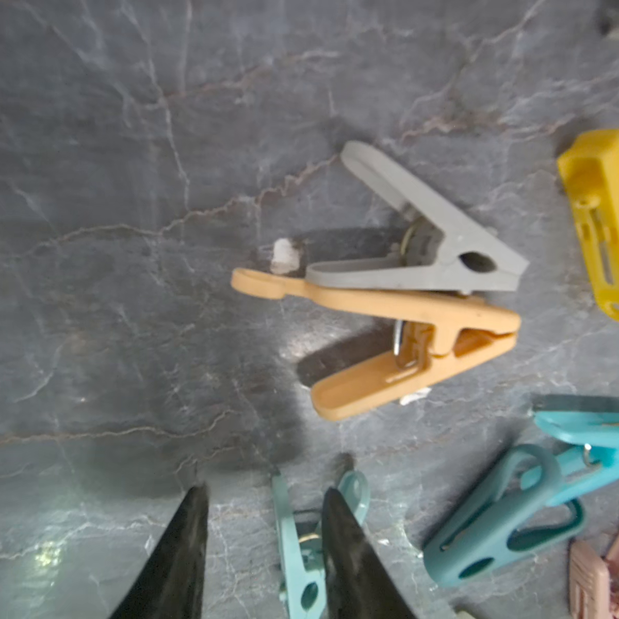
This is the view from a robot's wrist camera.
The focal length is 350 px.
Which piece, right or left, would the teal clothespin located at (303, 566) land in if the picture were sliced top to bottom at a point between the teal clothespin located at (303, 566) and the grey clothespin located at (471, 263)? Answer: Left
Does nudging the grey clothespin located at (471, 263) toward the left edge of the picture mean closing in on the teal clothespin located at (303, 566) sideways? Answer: Yes
